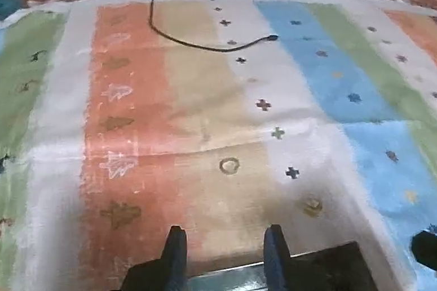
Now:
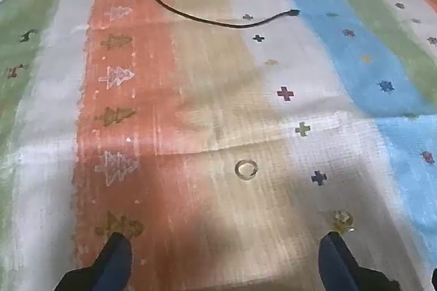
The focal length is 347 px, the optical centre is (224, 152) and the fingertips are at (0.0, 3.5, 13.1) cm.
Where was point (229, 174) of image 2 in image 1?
[215, 169]
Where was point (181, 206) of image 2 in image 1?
[173, 195]
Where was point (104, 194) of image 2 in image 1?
[107, 185]
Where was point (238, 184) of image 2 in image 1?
[223, 178]
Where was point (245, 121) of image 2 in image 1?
[228, 127]
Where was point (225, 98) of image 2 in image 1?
[212, 109]
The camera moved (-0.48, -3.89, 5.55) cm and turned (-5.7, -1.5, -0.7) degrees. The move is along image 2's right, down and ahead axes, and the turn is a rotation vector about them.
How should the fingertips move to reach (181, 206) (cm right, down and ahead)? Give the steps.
In image 1: (173, 195)
Lens distortion: small
Corrected for the turn = (173, 195) rotated by (5.7, 1.5, 0.7) degrees = (182, 160)
Disparity in y = 160 − 206 = -46 px
Pixels from centre = 160 − 152 = 8 px
Depth = (focal length × move down − pixels from centre × move ahead) ÷ disparity = (347 × (-3.89) − 8 × 5.55) ÷ (-46) = (-1349.83 − 44.4) ÷ (-46) = -1394.23 ÷ (-46) = 30.3 cm
Right of the camera = (x − centre x) × depth ÷ focal length = (181 − 224) × 30.3 ÷ 347 = -3.8 cm
Down from the camera = (y − centre y) × depth ÷ focal length = (206 − 152) × 30.3 ÷ 347 = 4.7 cm
Offset = (right, down, depth) − fingertips = (-3.8, 4.7, 30.3) − (0.0, 3.5, 13.1) = (-3.8, 1.2, 17.2) cm
Between the fingers? no
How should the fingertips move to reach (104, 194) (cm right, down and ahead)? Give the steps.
In image 1: (107, 185)
Lens distortion: small
Corrected for the turn = (107, 185) rotated by (5.7, 1.5, 0.7) degrees = (117, 149)
Disparity in y = 149 − 194 = -45 px
Pixels from centre = 149 − 152 = -3 px
Depth = (focal length × move down − pixels from centre × move ahead) ÷ disparity = (347 × (-3.89) − (-3) × 5.55) ÷ (-45) = (-1349.83 − (-16.65)) ÷ (-45) = -1333.18 ÷ (-45) = 29.6 cm
Right of the camera ≈ -10.8 cm
Down from the camera ≈ 3.7 cm
Offset = (right, down, depth) − fingertips = (-10.8, 3.7, 29.6) − (0.0, 3.5, 13.1) = (-10.8, 0.2, 16.5) cm
Between the fingers? no
